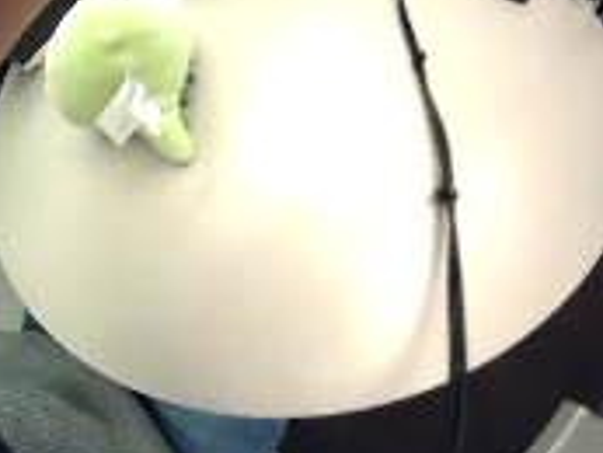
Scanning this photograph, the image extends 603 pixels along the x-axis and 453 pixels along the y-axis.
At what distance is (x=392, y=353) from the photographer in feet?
0.592

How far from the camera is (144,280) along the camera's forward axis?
18.9 centimetres

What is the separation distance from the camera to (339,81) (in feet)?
0.706

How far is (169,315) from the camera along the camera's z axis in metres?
0.186

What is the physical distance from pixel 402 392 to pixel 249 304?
0.122m

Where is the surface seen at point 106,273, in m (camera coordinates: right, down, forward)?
(-0.151, 0.044, 0.190)

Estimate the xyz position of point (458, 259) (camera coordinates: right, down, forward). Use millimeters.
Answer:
(103, 26, 172)

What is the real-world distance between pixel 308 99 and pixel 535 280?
0.240 metres

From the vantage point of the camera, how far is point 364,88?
21.3 cm

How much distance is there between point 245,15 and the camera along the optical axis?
0.235 metres

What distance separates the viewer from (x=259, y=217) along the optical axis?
0.644ft

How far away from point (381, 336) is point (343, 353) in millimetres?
28

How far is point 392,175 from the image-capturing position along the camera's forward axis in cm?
20.0

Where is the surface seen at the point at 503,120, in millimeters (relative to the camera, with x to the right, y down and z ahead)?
(187, -89, 205)

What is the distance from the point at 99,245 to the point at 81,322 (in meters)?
0.068

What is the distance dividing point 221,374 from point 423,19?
1.230ft

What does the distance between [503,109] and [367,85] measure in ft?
0.449

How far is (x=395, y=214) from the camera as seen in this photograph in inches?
7.67
